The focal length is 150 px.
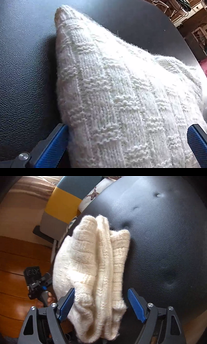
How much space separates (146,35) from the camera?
0.37m

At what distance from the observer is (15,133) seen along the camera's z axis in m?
0.12

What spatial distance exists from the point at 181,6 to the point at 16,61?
1810 mm

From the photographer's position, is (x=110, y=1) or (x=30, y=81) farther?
(x=110, y=1)

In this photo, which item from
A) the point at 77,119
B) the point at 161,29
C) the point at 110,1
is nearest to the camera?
the point at 77,119

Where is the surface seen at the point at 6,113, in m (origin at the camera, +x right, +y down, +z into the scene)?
(-0.099, 0.029, 0.127)

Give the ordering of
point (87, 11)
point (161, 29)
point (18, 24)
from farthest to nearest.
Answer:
point (161, 29), point (87, 11), point (18, 24)

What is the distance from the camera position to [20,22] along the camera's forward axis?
0.582 feet

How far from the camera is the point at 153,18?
479mm

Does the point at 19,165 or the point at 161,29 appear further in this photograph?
the point at 161,29

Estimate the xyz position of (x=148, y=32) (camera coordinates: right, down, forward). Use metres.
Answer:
(0.125, -0.147, 0.391)

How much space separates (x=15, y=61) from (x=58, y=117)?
0.08m

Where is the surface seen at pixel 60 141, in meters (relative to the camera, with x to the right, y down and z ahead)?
(-0.035, 0.044, 0.108)

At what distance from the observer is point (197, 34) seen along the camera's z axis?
2.15 m

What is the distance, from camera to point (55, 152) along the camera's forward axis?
0.319 feet

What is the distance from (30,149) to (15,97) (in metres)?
0.06

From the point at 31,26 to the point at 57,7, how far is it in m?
0.07

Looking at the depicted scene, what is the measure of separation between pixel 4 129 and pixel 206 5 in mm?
2651

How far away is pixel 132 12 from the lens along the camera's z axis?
392 millimetres

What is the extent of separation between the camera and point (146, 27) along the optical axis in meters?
0.40

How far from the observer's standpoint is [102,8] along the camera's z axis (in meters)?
0.31

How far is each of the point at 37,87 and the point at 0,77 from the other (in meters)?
0.05
